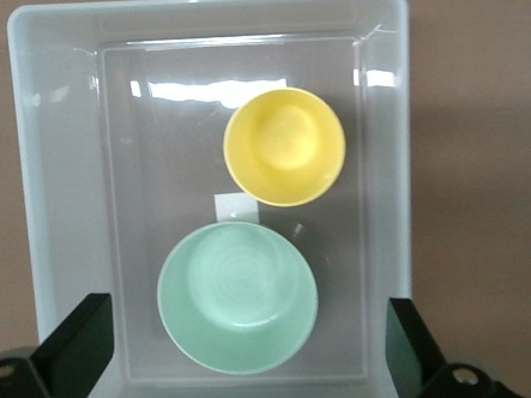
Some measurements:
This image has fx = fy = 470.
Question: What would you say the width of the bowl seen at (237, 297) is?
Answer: 0.123 m

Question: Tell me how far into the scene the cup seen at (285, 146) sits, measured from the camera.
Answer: 0.379 m

